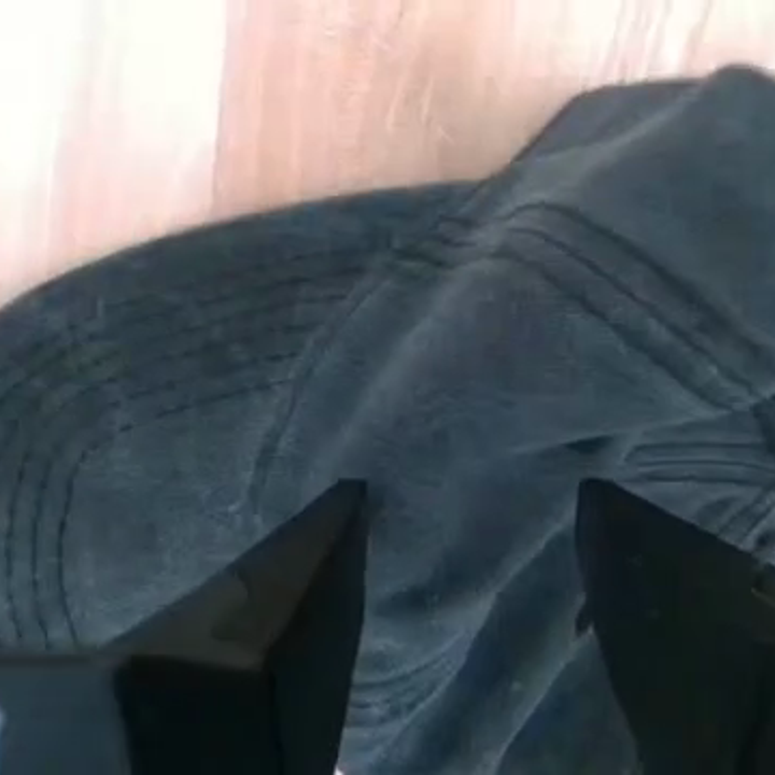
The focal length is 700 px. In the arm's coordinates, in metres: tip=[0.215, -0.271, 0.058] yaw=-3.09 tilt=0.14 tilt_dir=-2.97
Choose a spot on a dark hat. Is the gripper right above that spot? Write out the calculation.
Dark hat: pixel (429, 388)
Where the gripper would land: (447, 451)
Offset right in the picture ≈ -0.002 m
Offset up in the picture ≈ 0.011 m
Picture right, in the arm's axes = (cos(yaw), sin(yaw)) = (cos(-3.09), sin(-3.09)) = (-0.999, -0.052)
Picture up, in the arm's axes = (-sin(yaw), cos(yaw)) = (0.052, -0.999)
Move = offset right × picture right + offset up × picture up = -0.002 × (-0.999, -0.052) + 0.011 × (0.052, -0.999) = (0.003, -0.011) m
Target = tip + move = (0.215, -0.271) + (0.003, -0.011) = (0.218, -0.282) m
Length of the move = √(0.003² + (-0.011)²) = 0.011 m
Lined up (within 0.02 m)? 0.011 < 0.02, so yes
